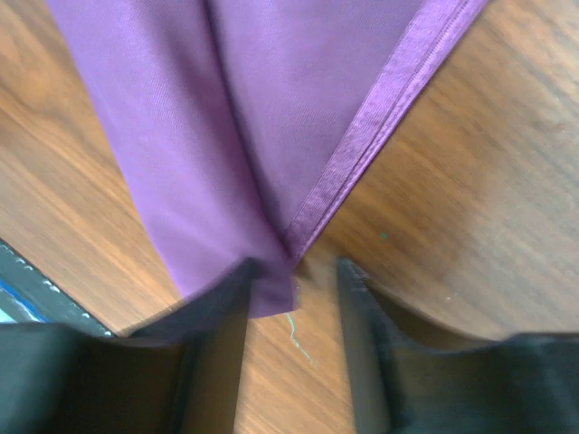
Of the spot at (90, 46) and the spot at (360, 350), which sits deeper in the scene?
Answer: spot at (90, 46)
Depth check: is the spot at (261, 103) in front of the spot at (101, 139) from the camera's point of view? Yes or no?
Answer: Yes.
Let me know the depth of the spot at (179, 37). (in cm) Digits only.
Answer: 11.7
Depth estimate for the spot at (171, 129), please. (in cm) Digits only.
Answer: 13.1
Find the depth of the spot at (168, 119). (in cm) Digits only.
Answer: 12.9
